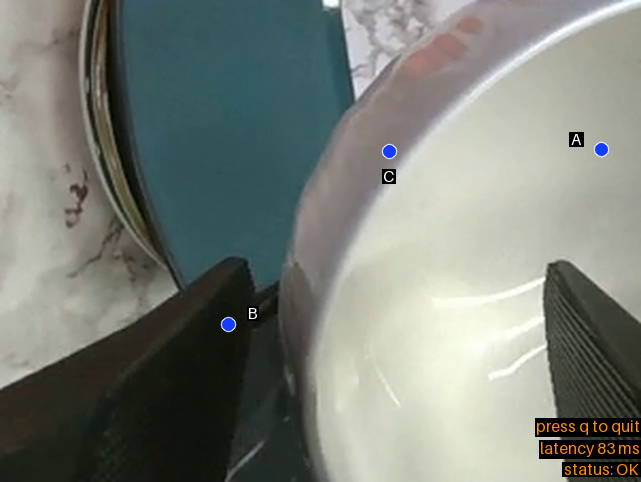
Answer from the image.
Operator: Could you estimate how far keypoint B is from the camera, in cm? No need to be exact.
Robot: 12 centimeters.
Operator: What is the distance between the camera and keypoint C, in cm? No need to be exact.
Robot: 11 centimeters.
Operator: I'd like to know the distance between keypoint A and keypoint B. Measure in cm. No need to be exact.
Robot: 9 centimeters.
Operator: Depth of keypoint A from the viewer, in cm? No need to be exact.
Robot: 17 centimeters.
